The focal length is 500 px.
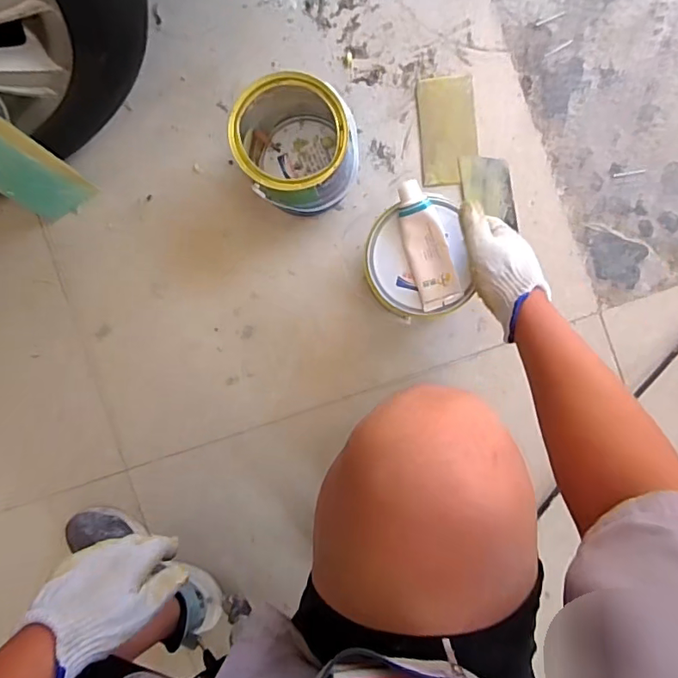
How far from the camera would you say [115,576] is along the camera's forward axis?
0.466 m

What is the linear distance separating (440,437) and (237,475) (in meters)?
0.606

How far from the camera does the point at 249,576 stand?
33.07 inches

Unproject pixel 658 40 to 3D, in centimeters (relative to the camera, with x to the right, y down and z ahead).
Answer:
(47.7, -44.5, 74.2)

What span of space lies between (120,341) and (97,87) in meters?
0.378

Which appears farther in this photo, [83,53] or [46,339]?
[46,339]

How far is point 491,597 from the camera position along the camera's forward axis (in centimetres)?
32.4

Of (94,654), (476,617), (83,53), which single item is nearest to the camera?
(476,617)

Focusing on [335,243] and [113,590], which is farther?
[335,243]

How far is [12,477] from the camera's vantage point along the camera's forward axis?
862 millimetres

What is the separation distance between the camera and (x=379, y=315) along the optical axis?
32.05 inches

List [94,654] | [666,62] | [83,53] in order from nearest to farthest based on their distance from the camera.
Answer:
1. [94,654]
2. [83,53]
3. [666,62]

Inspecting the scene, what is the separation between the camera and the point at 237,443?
0.846 m

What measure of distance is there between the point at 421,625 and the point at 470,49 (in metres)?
0.785

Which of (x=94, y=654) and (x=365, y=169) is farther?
(x=365, y=169)

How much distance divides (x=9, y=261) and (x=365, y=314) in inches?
23.84

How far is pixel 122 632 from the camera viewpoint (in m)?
0.443

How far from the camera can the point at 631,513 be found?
1.089ft

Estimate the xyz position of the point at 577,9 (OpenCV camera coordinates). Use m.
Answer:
(0.360, -0.497, 0.749)

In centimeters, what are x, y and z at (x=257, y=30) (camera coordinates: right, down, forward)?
(-13.0, -49.2, 79.4)

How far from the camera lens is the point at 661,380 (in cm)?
74.9

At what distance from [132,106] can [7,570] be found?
81.1 cm

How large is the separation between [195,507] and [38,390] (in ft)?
1.093
